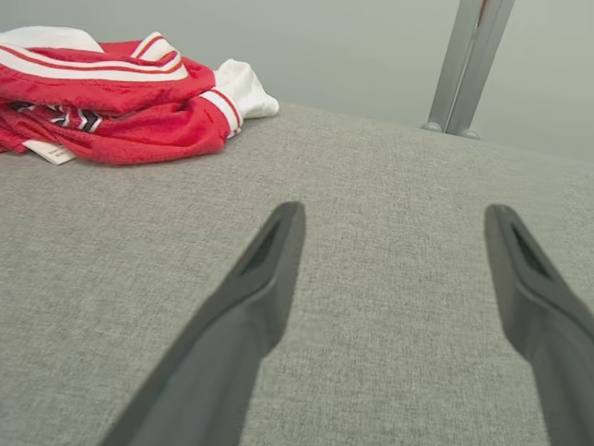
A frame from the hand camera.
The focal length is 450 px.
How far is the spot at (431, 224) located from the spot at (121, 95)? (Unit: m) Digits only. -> 0.217
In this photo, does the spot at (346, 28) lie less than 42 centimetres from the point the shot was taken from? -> no
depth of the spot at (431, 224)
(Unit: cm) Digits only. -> 28.1
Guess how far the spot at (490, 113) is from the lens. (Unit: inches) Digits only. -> 26.9
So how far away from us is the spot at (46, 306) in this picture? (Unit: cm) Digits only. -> 22.5
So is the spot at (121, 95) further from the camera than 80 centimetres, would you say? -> no
